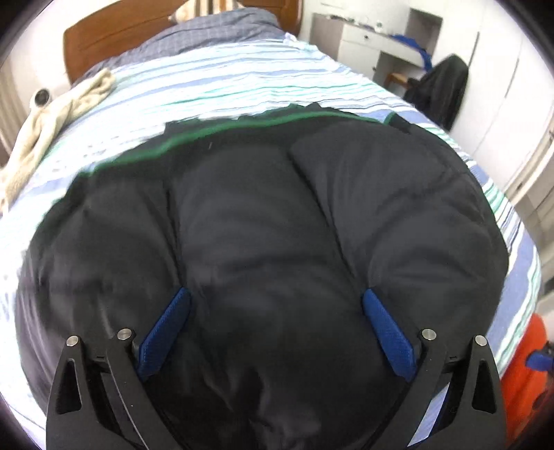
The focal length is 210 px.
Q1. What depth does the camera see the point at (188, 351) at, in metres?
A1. approximately 0.079 m

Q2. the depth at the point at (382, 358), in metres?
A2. approximately 0.073 m

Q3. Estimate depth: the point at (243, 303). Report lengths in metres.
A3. approximately 0.095 m

